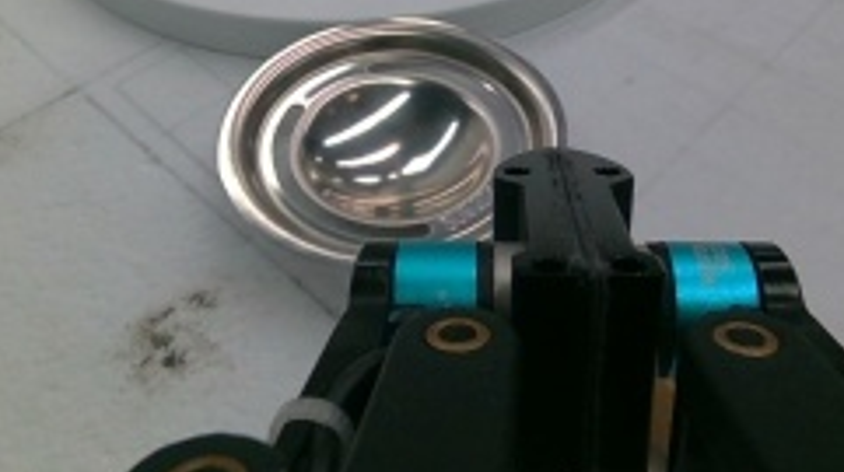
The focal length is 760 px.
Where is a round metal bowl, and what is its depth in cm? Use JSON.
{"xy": [376, 117], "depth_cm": 17.2}
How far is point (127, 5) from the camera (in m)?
0.201
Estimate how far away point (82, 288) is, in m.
0.149
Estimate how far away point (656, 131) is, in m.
0.180
